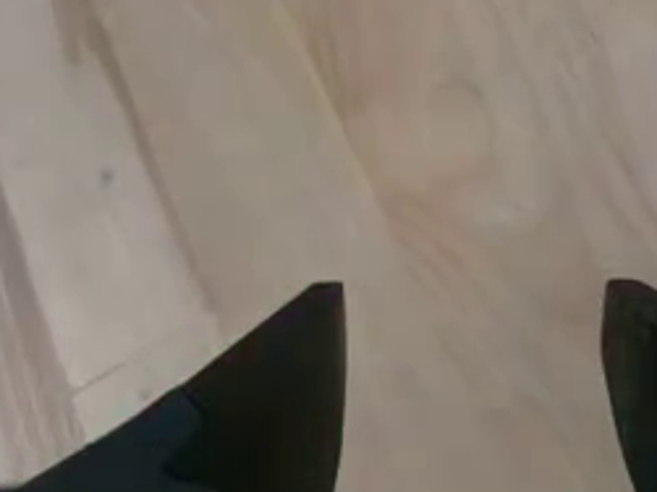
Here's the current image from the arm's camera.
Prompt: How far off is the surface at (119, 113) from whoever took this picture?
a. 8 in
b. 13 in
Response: a.

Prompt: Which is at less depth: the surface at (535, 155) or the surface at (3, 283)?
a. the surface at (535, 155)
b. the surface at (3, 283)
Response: a.

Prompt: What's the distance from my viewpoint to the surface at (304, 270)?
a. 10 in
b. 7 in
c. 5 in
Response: b.

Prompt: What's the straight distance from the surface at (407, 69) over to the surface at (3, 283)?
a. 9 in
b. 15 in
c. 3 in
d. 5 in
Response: d.

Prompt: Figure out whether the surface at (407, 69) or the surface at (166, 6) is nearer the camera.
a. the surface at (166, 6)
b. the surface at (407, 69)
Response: b.

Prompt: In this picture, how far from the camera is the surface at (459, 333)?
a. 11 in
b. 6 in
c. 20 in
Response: b.

